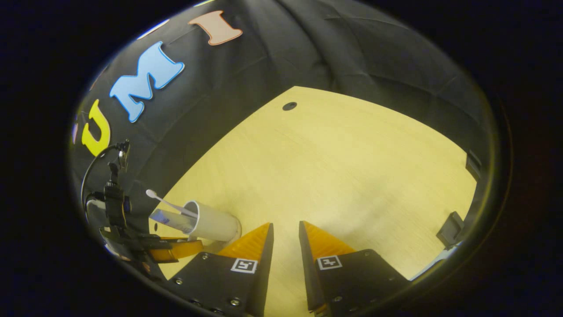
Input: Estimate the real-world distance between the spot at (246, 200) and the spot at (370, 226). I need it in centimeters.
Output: I get 26.4 cm.
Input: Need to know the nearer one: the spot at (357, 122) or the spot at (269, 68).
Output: The spot at (357, 122), it seems.
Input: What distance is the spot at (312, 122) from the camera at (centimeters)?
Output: The depth is 38.6 cm.
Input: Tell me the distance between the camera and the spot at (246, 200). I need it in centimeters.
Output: Estimated at 32.2 cm.
